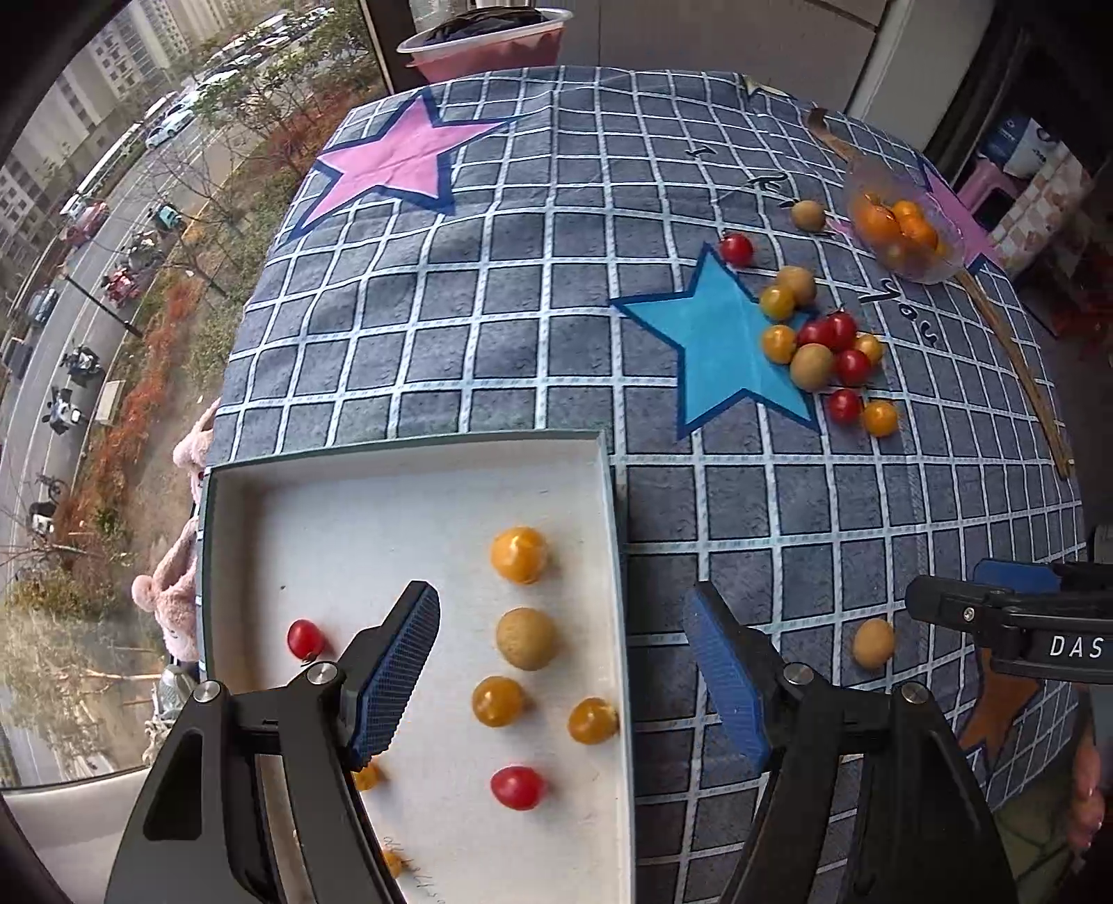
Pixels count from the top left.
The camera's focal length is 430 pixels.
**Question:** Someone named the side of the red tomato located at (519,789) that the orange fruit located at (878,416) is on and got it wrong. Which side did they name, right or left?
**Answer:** Left.

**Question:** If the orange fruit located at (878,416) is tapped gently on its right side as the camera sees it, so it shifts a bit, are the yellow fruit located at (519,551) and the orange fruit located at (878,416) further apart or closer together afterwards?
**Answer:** Closer together.

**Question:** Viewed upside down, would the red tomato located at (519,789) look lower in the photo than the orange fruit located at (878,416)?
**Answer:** No.

